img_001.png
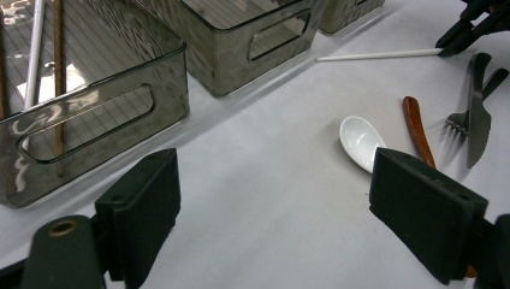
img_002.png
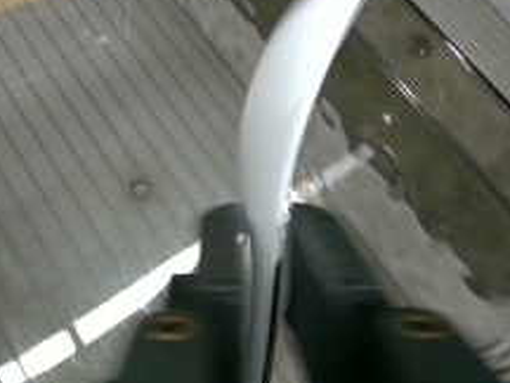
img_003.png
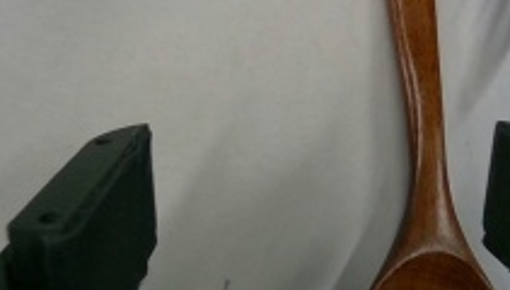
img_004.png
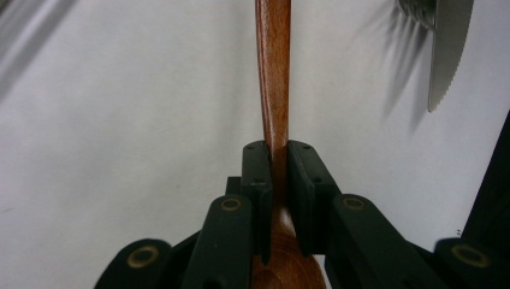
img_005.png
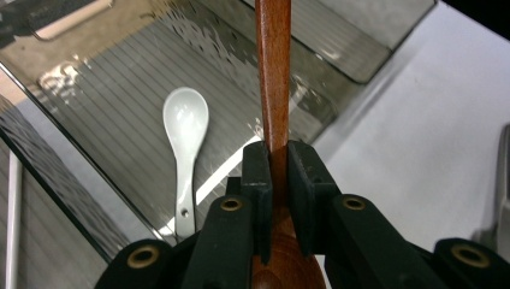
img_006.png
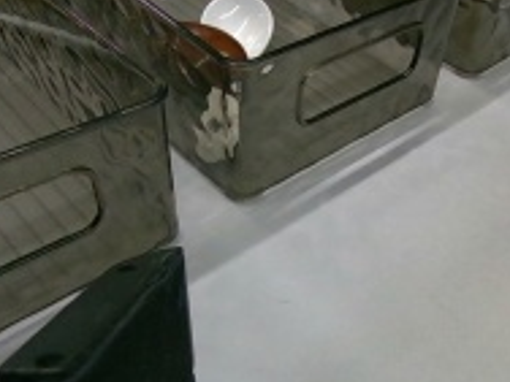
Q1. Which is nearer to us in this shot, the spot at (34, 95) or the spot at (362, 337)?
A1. the spot at (362, 337)

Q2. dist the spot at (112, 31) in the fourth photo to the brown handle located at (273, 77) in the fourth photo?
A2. ~9.6 cm

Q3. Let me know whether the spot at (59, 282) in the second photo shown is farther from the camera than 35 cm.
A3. no

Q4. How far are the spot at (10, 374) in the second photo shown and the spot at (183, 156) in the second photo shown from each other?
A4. ~11.2 cm

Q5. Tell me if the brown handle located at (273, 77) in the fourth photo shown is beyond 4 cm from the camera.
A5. yes

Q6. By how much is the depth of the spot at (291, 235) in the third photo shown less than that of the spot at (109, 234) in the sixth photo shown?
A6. 10.8 cm

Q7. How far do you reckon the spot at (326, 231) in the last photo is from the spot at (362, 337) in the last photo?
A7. ~5.9 cm

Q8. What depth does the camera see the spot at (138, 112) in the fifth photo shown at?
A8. ~26.3 cm

